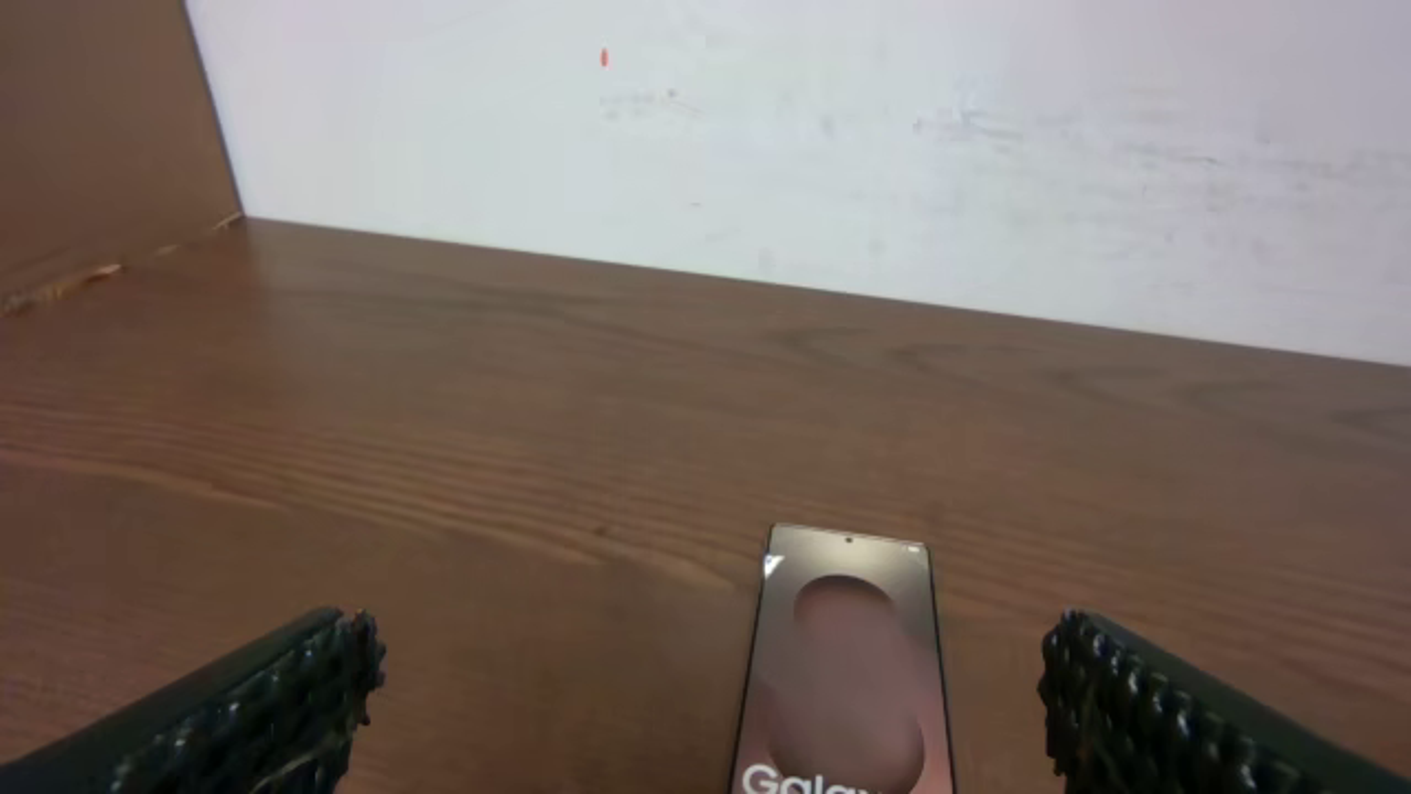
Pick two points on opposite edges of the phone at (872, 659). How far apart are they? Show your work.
Real size ~ 7.6 cm
Opposite edges: (750, 659), (940, 659)
Size in the image = 940 - 750 = 190 px
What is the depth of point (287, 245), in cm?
61.4
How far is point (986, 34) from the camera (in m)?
0.486
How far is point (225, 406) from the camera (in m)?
0.409
